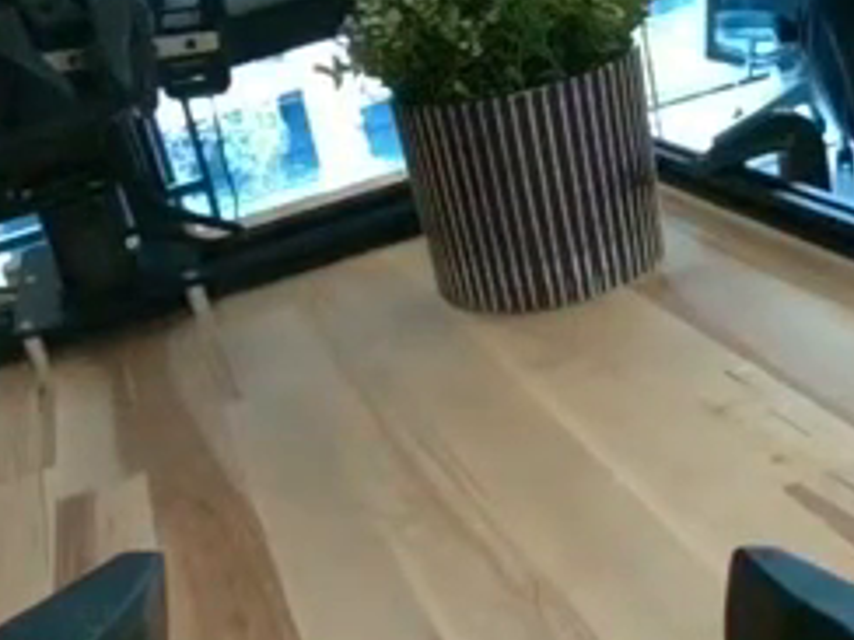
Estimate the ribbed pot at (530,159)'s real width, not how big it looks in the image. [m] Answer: 0.122 metres
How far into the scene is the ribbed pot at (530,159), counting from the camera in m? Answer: 0.562 metres
